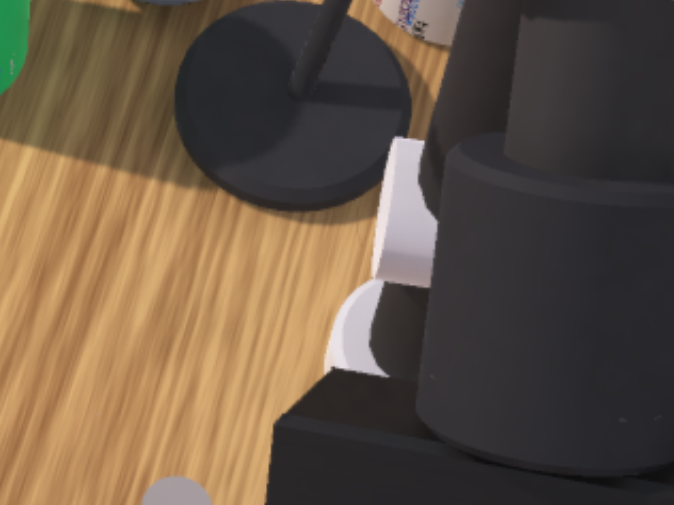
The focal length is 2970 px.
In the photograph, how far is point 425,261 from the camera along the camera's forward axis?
46.63 inches

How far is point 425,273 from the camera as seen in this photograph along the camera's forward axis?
3.904 feet

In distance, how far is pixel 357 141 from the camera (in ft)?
4.49

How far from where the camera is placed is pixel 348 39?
1.40 metres

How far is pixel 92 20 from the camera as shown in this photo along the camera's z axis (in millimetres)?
1404

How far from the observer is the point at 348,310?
1307 millimetres

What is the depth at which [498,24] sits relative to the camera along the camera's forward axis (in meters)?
1.07

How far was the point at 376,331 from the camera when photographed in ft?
4.21
